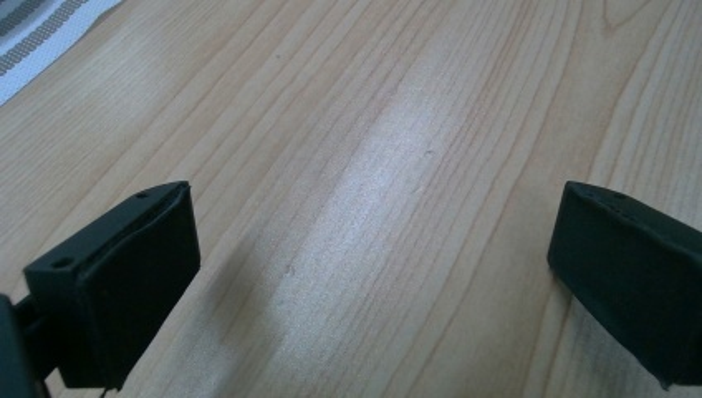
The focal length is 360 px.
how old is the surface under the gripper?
i can't tell its age from a photo.
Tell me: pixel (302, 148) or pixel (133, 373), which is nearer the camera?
Pixel (133, 373).
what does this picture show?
two black gripper fingers held open over a mostly empty light wood surface, with the corner of a striped grey and white cloth at the top left.
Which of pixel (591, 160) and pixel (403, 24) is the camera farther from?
Pixel (403, 24).
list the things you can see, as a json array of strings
["wooden surface", "striped cloth", "black gripper fingers"]
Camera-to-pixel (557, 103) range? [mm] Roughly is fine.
119 mm.
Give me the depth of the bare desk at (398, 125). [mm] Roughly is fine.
122 mm.
